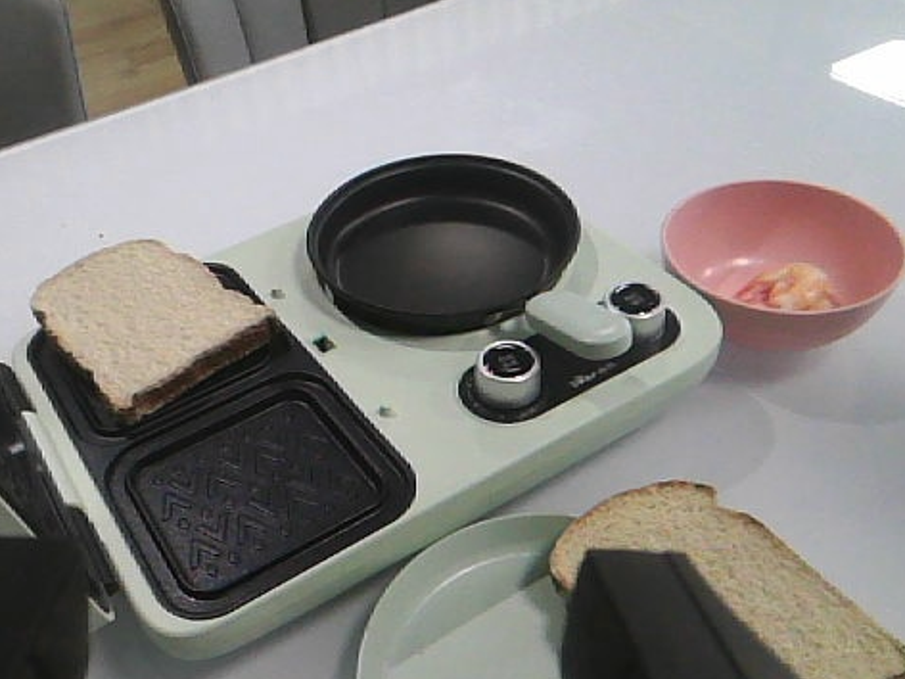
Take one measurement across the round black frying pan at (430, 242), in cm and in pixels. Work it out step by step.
Physical size ≈ 16.3 cm
Edges: (307, 244), (576, 244)
Size in the image = 576 - 307 = 269 px
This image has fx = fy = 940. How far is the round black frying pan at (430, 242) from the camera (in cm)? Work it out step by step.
Depth = focal length × physical size / size in the image = 940 × 16.3 / 269 = 57.0 cm
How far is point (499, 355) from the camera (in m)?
0.49
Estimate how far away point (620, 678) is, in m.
0.09
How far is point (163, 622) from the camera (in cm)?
42.3
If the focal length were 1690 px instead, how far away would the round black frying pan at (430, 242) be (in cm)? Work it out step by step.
Depth = focal length × physical size / size in the image = 1690 × 16.3 / 269 = 102.4 cm
